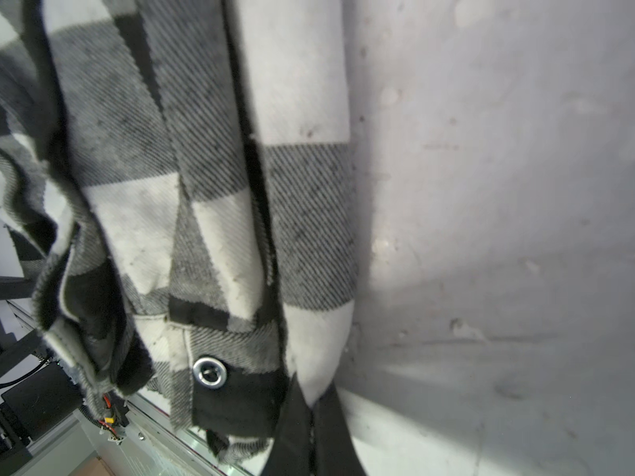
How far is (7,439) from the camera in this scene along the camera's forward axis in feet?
0.871

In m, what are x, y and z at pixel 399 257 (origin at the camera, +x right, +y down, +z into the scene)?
(0.021, 0.005, 0.070)

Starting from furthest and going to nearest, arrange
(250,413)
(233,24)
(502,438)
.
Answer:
1. (250,413)
2. (502,438)
3. (233,24)

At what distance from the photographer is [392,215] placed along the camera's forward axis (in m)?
0.066

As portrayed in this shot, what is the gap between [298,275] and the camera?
6.8cm

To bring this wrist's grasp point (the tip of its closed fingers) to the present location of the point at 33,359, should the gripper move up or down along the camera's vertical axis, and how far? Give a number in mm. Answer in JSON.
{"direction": "down", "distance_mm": 87}

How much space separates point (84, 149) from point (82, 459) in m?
0.899

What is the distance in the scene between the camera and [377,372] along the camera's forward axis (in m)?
0.089

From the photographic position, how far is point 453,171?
5.6 centimetres

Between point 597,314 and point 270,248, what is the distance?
0.074 m

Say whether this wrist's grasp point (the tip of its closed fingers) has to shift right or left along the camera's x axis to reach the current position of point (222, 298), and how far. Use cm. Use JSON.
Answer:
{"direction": "left", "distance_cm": 2.6}

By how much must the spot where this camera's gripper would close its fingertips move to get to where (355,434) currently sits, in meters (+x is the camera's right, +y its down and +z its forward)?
(0.019, 0.024, 0.012)

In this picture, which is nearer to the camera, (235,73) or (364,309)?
(235,73)

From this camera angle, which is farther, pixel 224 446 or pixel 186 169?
pixel 224 446

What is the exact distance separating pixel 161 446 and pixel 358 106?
0.361m

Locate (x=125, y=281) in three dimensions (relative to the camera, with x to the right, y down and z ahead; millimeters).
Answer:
(-72, 15, 98)

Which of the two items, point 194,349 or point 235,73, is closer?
point 235,73

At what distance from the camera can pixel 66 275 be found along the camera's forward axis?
0.294 ft

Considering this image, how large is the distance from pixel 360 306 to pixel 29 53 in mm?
114

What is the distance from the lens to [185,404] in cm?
10.4

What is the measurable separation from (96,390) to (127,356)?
0.59 inches

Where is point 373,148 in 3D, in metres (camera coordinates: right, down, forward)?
(0.013, -0.020, 0.062)

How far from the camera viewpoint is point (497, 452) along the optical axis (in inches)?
3.09

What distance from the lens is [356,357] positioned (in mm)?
91

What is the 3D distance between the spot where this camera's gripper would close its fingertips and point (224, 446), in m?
0.059

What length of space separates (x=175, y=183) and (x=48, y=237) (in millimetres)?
83

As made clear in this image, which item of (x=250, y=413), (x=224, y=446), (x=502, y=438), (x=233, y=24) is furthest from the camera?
(x=224, y=446)
